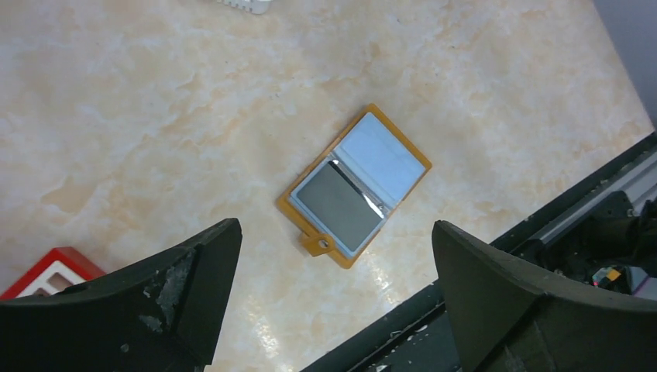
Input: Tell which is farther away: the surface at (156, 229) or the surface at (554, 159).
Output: surface at (554, 159)
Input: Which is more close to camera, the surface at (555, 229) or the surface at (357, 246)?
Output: surface at (357, 246)
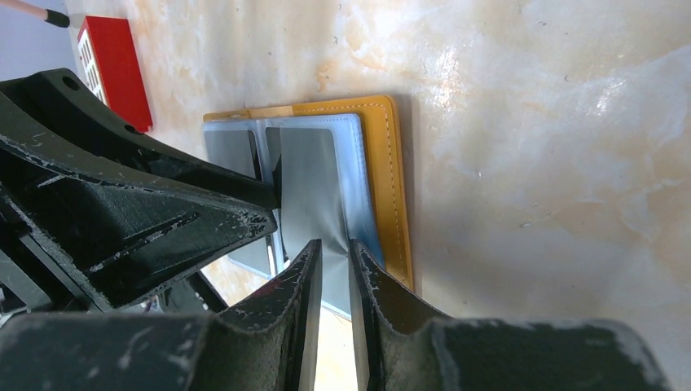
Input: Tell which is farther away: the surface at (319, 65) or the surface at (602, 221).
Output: surface at (319, 65)
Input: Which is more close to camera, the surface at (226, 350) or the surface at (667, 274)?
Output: surface at (226, 350)
